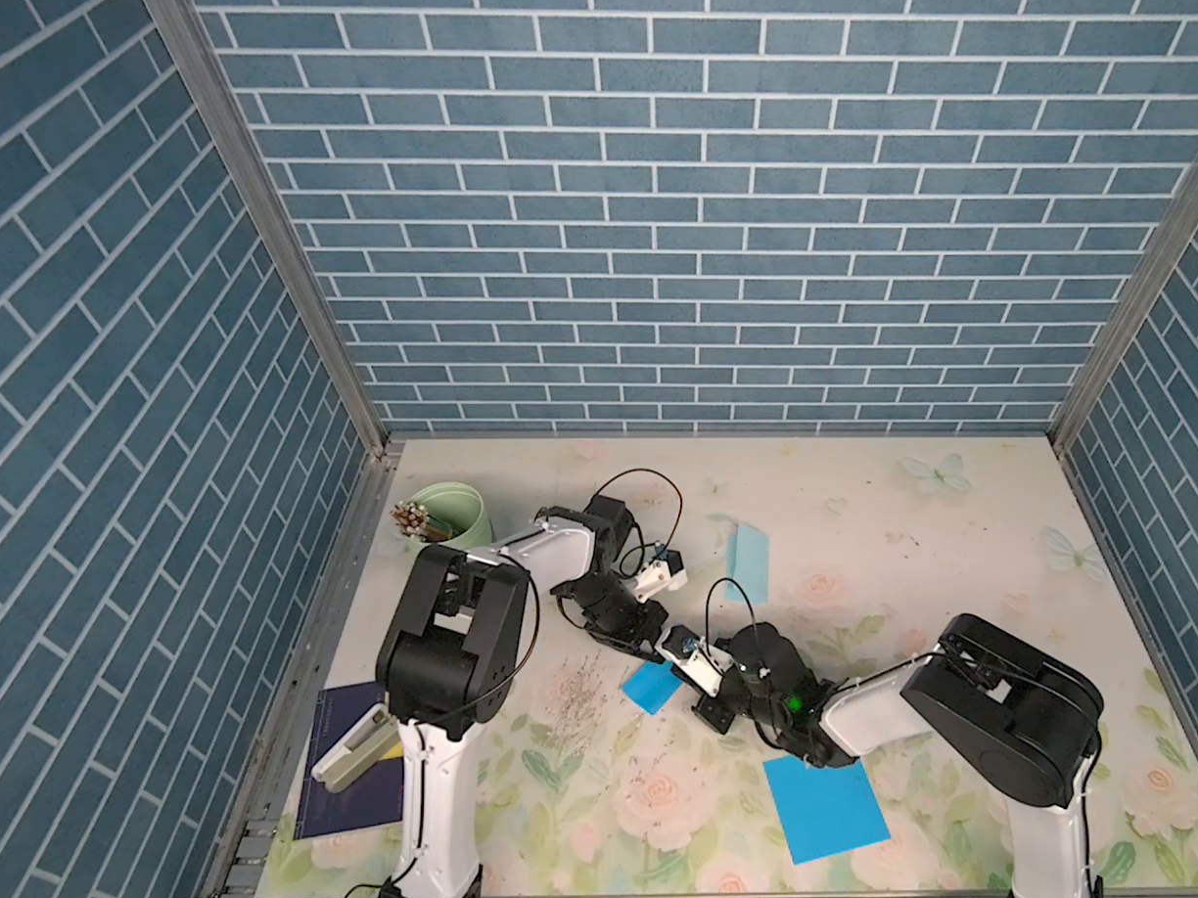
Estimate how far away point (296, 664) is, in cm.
101.5
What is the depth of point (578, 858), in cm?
81.0
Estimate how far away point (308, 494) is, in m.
1.063
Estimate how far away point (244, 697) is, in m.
0.905
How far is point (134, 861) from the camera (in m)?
0.726
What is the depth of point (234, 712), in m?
0.891
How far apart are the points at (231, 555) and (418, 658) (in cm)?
46.8
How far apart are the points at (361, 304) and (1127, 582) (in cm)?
122.9
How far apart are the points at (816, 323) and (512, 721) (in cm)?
71.1
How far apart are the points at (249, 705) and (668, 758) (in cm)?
54.1
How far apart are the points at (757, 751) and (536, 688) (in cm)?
29.4
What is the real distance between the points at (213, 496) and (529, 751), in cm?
48.1
